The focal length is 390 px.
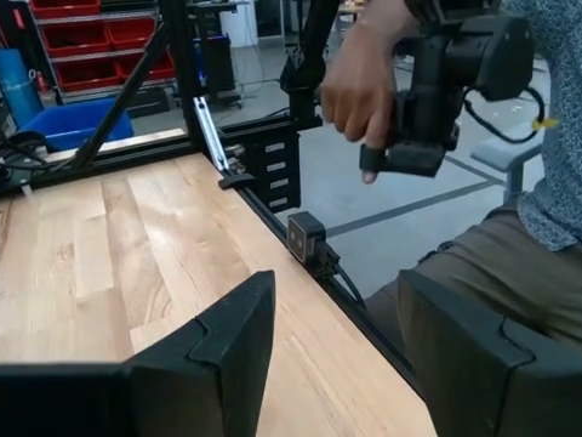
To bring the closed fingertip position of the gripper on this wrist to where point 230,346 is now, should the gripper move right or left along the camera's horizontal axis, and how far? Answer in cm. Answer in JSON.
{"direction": "left", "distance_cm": 2.3}

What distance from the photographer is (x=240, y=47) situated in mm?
5074

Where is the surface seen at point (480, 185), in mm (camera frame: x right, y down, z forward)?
(1178, -207, 2396)

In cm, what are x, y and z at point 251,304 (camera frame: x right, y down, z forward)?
(-0.8, 1.8, 8.2)

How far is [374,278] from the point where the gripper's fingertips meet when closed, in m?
1.660

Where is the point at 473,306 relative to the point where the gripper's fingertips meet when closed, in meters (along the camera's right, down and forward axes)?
(0.024, -0.002, -0.030)

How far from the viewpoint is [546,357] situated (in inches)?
2.33

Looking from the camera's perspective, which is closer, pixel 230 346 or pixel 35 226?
pixel 230 346

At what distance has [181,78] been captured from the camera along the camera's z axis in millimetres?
726

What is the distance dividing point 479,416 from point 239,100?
410.0 centimetres

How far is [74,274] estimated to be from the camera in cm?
47.7

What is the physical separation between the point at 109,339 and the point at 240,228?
0.718 feet

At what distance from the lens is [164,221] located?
57.3cm

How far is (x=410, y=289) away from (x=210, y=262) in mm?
410

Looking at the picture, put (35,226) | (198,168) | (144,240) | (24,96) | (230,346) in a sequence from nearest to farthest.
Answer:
(230,346) < (144,240) < (35,226) < (198,168) < (24,96)

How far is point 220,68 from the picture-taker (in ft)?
11.985

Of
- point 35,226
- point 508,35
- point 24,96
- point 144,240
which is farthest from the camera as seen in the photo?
point 24,96

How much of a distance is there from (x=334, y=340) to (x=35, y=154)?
2.404 feet

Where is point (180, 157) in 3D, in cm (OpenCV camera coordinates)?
(-22.0, -12.1, 78.7)

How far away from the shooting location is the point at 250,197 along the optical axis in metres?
0.622

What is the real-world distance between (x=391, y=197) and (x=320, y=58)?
1633mm

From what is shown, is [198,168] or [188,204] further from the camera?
[198,168]

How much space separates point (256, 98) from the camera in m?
4.041

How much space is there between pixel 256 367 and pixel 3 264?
1.815 ft

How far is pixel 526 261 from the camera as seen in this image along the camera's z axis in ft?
1.929

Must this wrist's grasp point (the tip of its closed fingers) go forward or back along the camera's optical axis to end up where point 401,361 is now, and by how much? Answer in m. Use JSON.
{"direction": "forward", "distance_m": 0.232}

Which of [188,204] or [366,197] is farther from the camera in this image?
[366,197]
